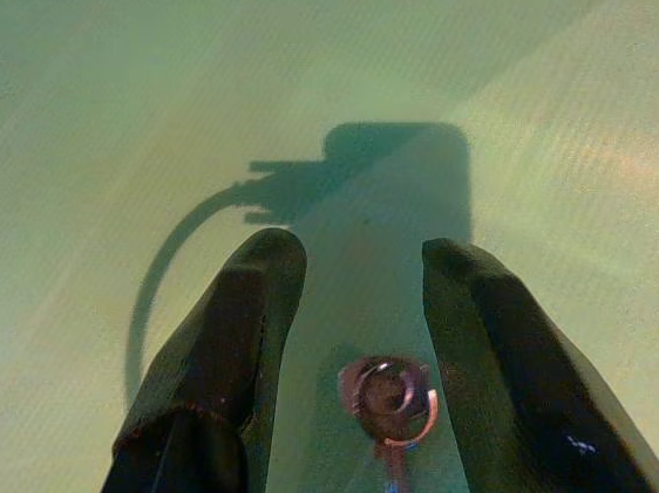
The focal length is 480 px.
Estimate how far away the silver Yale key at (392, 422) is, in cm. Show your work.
Real size ≈ 1.8 cm
Endpoints: (366, 432), (438, 407)
Size in the image = √((438 - 366)² + (432 - 407)²) = 76 px
Depth = focal length × real size / size in the image = 480 × 1.8 / 76 = 11.4 cm
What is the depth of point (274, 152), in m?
0.145
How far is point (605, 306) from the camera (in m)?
0.114
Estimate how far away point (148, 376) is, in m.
0.065
